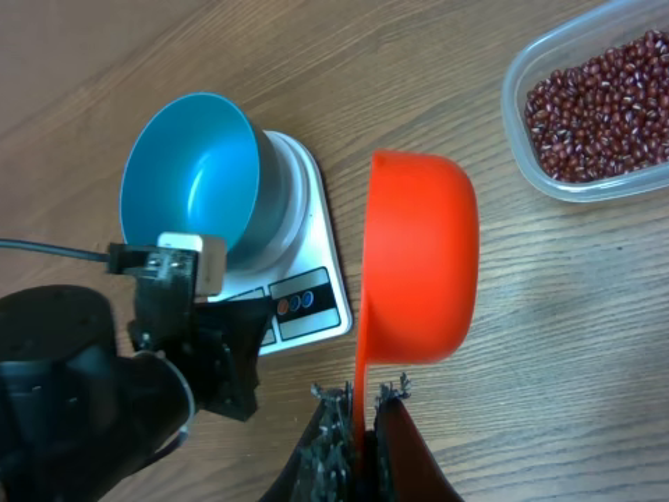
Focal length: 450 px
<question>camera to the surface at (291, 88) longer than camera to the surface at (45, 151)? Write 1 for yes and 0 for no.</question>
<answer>0</answer>
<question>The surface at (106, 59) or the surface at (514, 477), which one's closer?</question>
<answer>surface at (514, 477)</answer>
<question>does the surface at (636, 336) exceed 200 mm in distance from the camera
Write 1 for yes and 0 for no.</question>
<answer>1</answer>
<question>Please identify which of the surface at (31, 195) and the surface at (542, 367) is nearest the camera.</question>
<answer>surface at (542, 367)</answer>
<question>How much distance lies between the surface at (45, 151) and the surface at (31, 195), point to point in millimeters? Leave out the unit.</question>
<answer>71</answer>
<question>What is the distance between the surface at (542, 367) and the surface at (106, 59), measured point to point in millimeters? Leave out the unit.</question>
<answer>671</answer>
